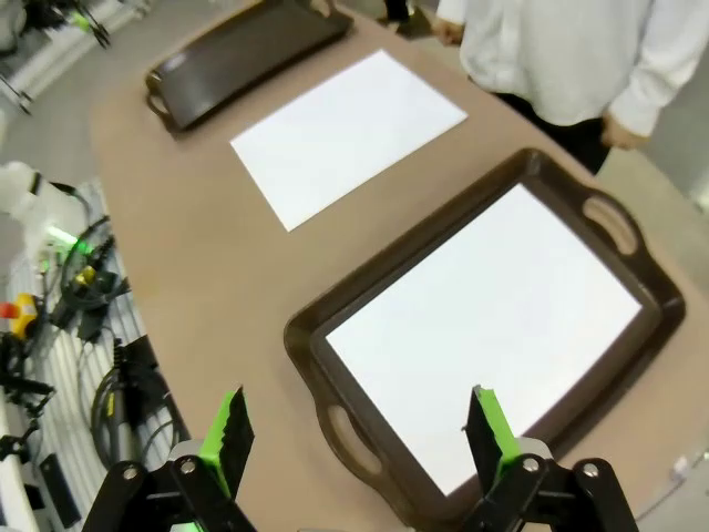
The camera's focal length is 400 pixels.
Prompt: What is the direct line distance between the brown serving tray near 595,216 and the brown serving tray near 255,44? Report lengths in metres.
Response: 0.683

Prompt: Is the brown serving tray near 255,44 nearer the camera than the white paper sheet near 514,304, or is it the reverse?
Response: white paper sheet

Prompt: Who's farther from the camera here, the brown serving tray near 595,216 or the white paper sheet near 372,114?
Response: white paper sheet

